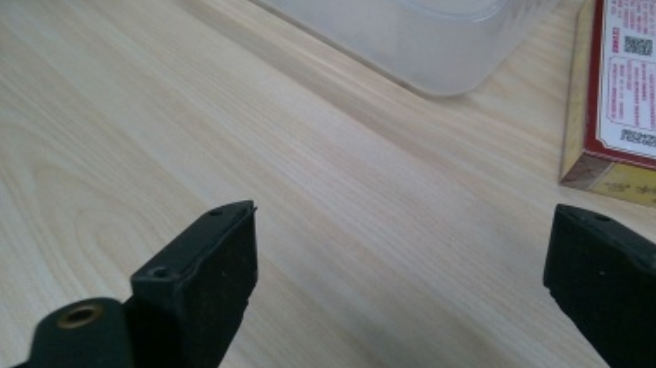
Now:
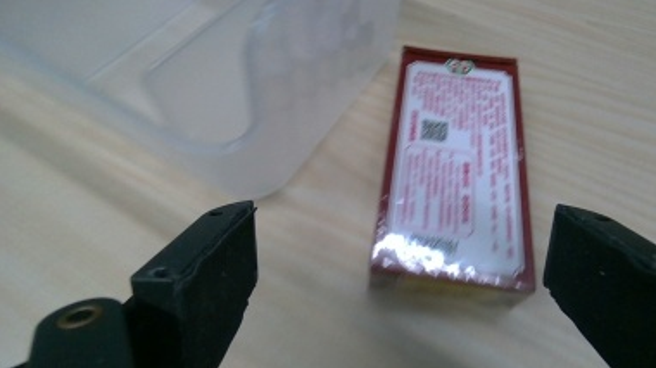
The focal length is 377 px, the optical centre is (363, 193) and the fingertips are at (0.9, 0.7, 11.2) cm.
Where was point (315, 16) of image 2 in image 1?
out of view
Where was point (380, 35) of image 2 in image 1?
out of view
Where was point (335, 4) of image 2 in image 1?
out of view
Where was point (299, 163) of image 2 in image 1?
[489, 71]
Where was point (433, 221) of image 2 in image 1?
[645, 120]
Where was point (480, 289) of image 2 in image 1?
out of view
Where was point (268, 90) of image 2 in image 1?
out of view
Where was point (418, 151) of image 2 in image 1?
[622, 61]
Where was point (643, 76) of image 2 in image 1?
out of view
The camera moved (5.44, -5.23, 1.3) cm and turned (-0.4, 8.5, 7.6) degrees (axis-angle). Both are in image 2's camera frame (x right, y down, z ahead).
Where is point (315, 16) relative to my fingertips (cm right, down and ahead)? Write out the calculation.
Match in image 1: out of view, so can't triangulate
Depth: about 14.3 cm
Right of the camera = (x - centre x) * depth / focal length = (315 - 363) * 14.3 / 377 = -1.8 cm
Down from the camera = (y - centre y) * depth / focal length = (16 - 193) * 14.3 / 377 = -6.7 cm
From the fingertips = (right, down, depth) - fingertips = (-1.8, -6.7, 14.3) - (0.9, 0.7, 11.2) = (-2.7, -7.4, 3.1) cm
Would closing now pinch that exact spot? no
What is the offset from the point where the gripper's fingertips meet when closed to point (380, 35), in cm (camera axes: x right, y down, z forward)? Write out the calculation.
Match in image 1: out of view, so can't triangulate
Depth: about 20.3 cm
Right of the camera = (x - centre x) * depth / focal length = (380 - 363) * 20.3 / 377 = 0.9 cm
Down from the camera = (y - centre y) * depth / focal length = (35 - 193) * 20.3 / 377 = -8.5 cm
From the fingertips = (right, down, depth) - fingertips = (0.9, -8.5, 20.3) - (0.9, 0.7, 11.2) = (0.0, -9.2, 9.1) cm
Would closing now pinch that exact spot? no
